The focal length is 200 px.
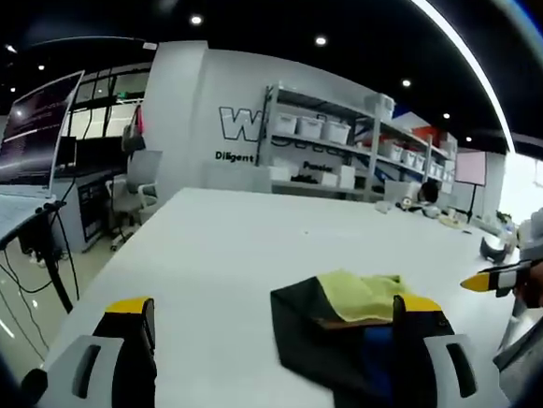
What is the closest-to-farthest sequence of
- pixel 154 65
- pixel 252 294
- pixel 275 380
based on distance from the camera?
pixel 275 380, pixel 252 294, pixel 154 65

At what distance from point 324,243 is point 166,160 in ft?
7.46

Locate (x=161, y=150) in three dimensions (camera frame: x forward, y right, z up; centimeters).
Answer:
(211.7, -135.8, 67.3)

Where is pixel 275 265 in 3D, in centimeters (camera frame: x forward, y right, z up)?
(40.5, 0.8, -12.9)

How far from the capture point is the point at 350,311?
0.24 metres

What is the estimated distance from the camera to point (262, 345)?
0.641ft

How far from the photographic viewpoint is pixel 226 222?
651mm

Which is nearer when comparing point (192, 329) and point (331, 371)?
point (331, 371)

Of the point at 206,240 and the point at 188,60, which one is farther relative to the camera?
the point at 188,60

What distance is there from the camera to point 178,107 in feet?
6.84

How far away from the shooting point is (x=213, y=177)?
1142mm

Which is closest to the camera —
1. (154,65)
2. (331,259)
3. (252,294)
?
(252,294)

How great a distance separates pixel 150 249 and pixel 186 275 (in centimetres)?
14.5

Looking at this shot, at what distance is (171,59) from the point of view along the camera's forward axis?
1.87m

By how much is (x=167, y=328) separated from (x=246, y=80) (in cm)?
286.3

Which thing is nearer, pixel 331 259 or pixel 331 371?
pixel 331 371

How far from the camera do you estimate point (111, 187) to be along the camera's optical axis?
152.0cm

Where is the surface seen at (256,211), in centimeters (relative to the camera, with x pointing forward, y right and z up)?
(83.2, -6.3, -2.9)

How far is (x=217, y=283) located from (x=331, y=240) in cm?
38.3

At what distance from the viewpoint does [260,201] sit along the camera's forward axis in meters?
1.05

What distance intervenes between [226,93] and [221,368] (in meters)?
2.78

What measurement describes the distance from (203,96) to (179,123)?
0.47m

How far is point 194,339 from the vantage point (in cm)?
18.9
